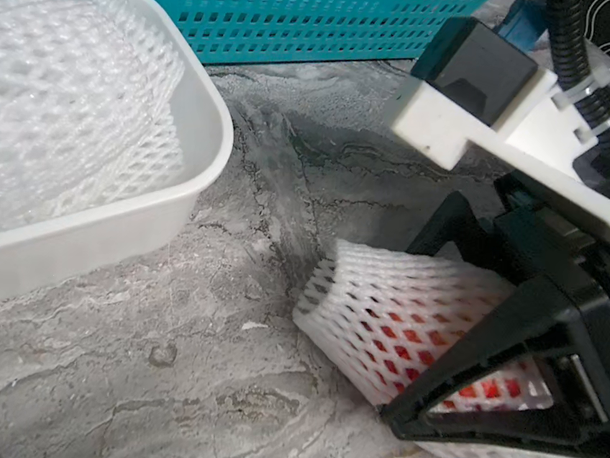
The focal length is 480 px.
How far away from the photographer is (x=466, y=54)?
169 millimetres

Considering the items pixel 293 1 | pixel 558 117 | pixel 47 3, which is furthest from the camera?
pixel 293 1

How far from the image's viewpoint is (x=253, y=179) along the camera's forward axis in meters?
0.31

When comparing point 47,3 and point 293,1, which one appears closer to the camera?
point 47,3

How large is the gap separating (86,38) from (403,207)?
243 mm

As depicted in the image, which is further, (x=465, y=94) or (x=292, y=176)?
(x=292, y=176)

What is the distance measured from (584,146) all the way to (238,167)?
0.19 m

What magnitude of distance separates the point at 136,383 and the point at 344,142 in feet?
0.74

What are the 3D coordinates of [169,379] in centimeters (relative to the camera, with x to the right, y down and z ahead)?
(-6.5, 6.6, 21.9)

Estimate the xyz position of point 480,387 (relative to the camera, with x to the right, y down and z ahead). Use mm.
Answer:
(66, 58, 208)

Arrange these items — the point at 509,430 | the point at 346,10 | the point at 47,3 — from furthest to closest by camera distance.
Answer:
the point at 346,10 > the point at 509,430 > the point at 47,3

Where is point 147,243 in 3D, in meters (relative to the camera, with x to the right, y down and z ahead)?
(-0.079, 0.006, 0.230)

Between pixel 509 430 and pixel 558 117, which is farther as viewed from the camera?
pixel 509 430

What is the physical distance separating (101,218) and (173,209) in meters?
0.04

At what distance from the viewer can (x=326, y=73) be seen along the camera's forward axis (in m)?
0.41

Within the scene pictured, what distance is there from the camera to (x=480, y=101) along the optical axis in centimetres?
17.3

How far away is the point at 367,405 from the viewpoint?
0.843ft

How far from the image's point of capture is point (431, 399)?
0.672ft

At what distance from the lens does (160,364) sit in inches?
8.71

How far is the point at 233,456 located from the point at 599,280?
0.16 m

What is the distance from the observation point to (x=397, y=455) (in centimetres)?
24.8

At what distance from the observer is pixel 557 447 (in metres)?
0.20

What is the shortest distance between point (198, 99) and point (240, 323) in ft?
0.37
